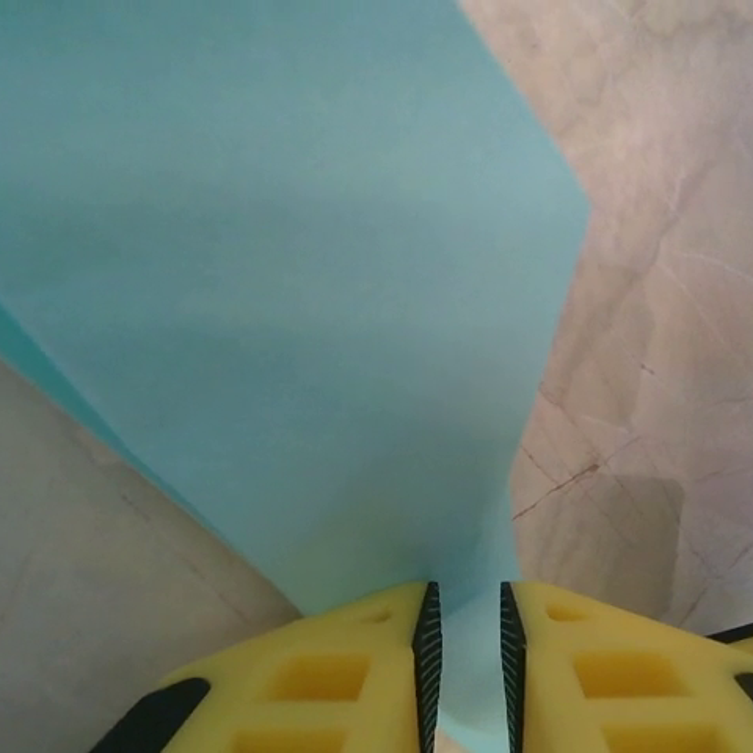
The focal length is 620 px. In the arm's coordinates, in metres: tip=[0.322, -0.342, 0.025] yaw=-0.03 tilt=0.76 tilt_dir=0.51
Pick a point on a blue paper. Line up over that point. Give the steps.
Blue paper: pixel (278, 231)
Going straight down, the gripper lands at: (442, 597)
Offset right in the image ≈ -0.026 m
Offset up in the image ≈ 0.055 m
Image right, in the arm's axes = (cos(yaw), sin(yaw)) = (cos(-0.03), sin(-0.03)) = (1.000, -0.030)
Image up, in the arm's axes = (-sin(yaw), cos(yaw)) = (0.030, 1.000)
Move = offset right × image right + offset up × image up = -0.026 × (1.000, -0.030) + 0.055 × (0.030, 1.000) = (-0.024, 0.056) m
New position = tip + move = (0.322, -0.342) + (-0.024, 0.056) = (0.298, -0.286) m
Distance to move = √((-0.024)² + 0.056²) = 0.061 m
Already lined up (within 0.02 m)? 0.061 ≥ 0.02, so no
